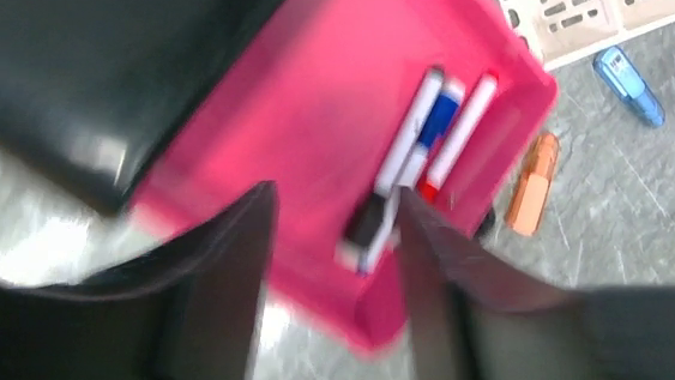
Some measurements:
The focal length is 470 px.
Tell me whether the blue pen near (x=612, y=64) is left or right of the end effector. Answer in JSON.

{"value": "right"}

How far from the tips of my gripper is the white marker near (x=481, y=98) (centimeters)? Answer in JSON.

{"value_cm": 13.7}

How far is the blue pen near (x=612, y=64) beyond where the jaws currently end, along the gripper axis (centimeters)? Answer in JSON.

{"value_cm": 22.6}

